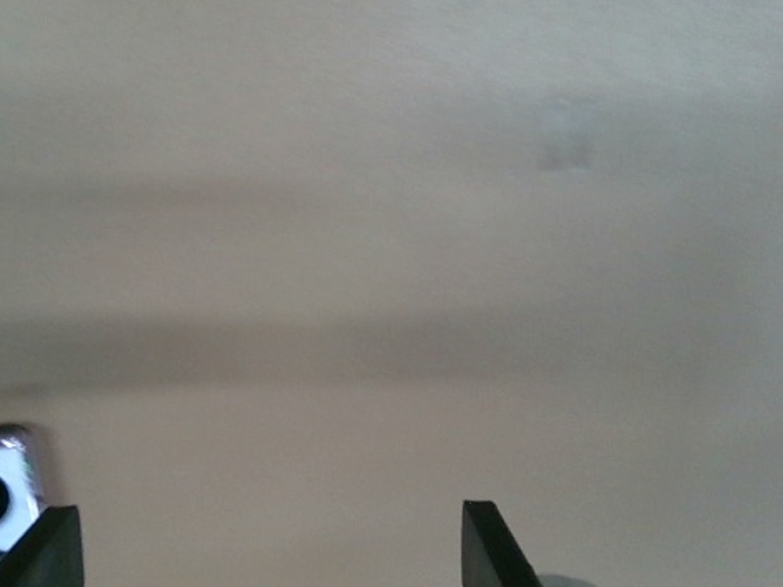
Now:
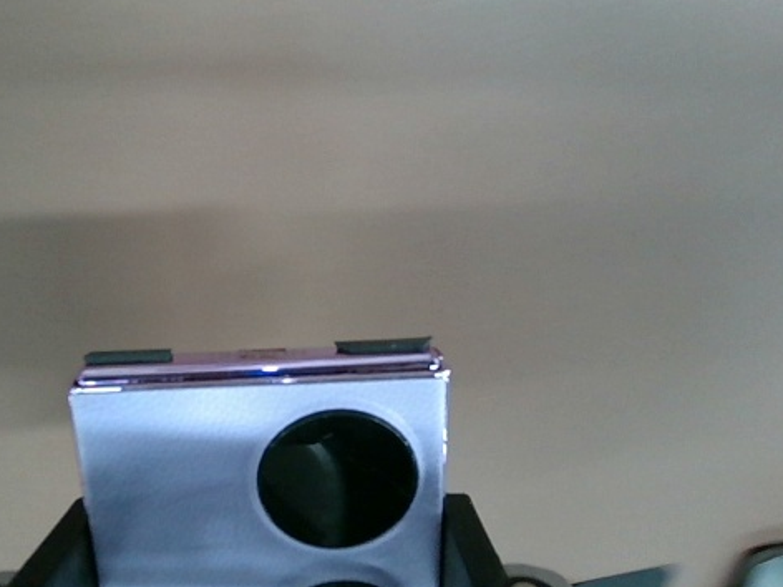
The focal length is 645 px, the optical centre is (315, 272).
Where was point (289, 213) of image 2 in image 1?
[726, 338]
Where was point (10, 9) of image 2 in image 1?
[572, 196]
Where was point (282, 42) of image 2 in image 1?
[743, 210]
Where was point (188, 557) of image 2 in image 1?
out of view
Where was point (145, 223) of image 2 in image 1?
[624, 347]
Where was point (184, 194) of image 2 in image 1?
[656, 325]
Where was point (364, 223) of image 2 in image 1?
[778, 344]
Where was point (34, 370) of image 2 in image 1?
[518, 467]
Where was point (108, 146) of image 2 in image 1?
[612, 290]
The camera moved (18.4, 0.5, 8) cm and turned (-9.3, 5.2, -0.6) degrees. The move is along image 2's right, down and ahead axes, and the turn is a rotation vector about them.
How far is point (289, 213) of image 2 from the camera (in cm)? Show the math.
Match in image 1: (726, 338)
Lens distortion: small
Corrected for the turn = (726, 338) rotated by (9.3, -5.2, 0.6) degrees = (646, 236)
Disparity in x = 646 - 289 = 357 px
Pixels from centre = 646 - 315 = 331 px
Depth = (focal length * move right - pixels from centre * move ahead) / disparity = (645 * 18.4 - 331 * 8) / 357 = (11868 - 2648) / 357 = 9220 / 357 = 25.8 cm
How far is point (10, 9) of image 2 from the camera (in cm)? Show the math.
Match in image 1: (572, 196)
Lens distortion: small
Corrected for the turn = (572, 196) rotated by (9.3, -5.2, 0.6) degrees = (515, 93)
Disparity in x = 515 - 10 = 505 px
Pixels from centre = 515 - 315 = 200 px
Depth = (focal length * move right - pixels from centre * move ahead) / disparity = (645 * 18.4 - 200 * 8) / 505 = (11868 - 1600) / 505 = 10268 / 505 = 20.3 cm
